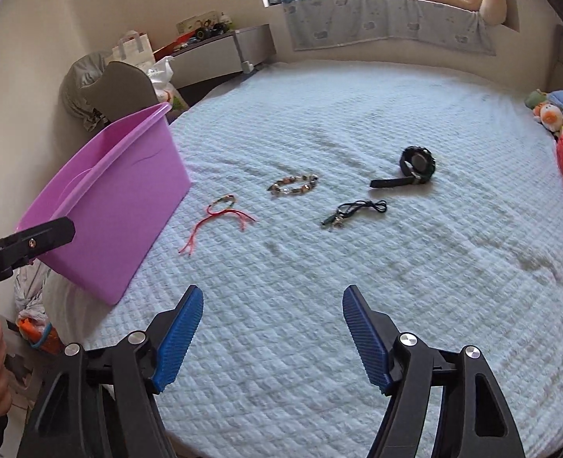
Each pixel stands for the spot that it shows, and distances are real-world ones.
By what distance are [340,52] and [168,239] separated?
4.125 ft

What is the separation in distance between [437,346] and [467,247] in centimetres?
15.0

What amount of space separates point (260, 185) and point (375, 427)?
16.16 inches

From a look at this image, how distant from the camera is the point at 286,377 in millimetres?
220

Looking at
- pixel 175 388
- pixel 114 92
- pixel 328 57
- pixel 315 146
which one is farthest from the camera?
pixel 328 57

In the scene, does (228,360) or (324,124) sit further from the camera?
(324,124)

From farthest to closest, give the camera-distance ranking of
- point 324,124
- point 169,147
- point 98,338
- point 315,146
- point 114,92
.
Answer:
point 114,92, point 324,124, point 315,146, point 169,147, point 98,338

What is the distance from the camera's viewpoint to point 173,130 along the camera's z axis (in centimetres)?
72.3

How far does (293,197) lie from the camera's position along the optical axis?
0.397 metres

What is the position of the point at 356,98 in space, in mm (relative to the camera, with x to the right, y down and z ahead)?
(229, -395, 626)

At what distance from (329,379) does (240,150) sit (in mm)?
487

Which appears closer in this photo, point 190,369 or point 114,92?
point 190,369

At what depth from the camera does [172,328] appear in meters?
0.078

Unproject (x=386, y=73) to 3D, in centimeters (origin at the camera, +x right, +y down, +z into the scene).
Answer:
(44.3, -64.4, 77.6)

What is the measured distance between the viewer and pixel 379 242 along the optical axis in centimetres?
30.6

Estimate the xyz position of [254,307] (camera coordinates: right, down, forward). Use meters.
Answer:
(-0.033, 0.096, 0.281)

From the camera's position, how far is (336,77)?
800mm

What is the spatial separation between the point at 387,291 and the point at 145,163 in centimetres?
40.0

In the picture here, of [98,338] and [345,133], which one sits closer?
[98,338]

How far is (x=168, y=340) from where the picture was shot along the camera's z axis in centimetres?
7.2

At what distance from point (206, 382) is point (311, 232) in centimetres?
24.1

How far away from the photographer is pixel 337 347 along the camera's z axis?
23.3cm

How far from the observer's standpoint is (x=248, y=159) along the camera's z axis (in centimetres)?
49.6
